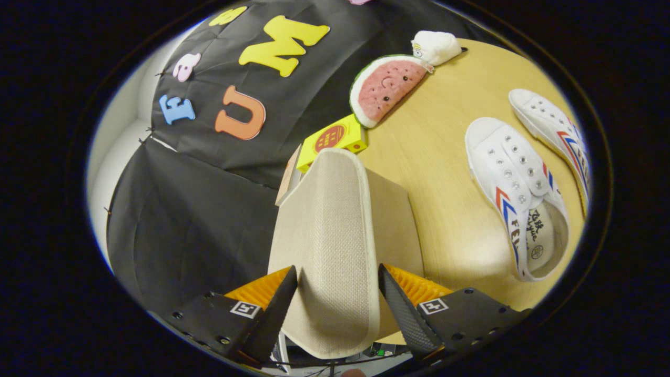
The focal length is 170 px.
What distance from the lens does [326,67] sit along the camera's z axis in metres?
0.53

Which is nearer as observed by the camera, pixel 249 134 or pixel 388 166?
pixel 388 166

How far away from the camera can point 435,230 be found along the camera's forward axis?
0.687 feet

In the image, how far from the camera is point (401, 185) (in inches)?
12.29

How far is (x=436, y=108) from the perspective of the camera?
0.937 feet

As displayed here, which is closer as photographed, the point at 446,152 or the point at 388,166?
the point at 446,152

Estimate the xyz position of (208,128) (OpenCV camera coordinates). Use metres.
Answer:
(-0.794, -0.437, 0.765)

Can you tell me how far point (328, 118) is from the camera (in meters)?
0.73

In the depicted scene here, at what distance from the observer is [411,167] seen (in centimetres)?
30.5

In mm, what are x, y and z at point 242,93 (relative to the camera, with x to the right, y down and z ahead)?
(-469, -547, 623)

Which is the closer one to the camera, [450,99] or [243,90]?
[450,99]

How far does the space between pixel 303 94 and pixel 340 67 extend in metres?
0.22

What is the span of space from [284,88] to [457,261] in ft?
2.88

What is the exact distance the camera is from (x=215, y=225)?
2.624ft

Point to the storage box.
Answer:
(391, 220)

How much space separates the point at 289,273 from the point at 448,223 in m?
0.21

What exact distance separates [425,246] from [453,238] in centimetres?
4.7

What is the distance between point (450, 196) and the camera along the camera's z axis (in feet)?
0.68
